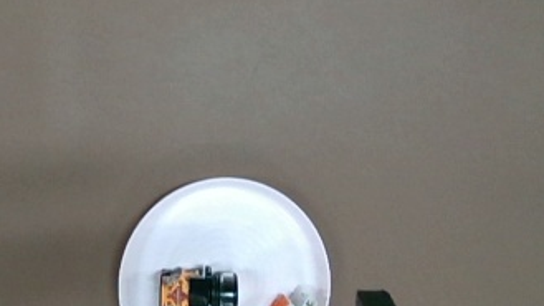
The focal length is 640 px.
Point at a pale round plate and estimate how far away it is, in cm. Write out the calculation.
Position in the image: (235, 225)
Edge pixels: (119, 285), (329, 285)
Size in pixels = 329 - 119 = 210 px
True size ≈ 18.4 cm
Depth = focal length · true size / size in pixels = 640 · 18.4 / 210 = 56.1 cm
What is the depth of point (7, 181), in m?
0.558
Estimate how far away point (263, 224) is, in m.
0.571
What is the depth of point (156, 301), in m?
0.560
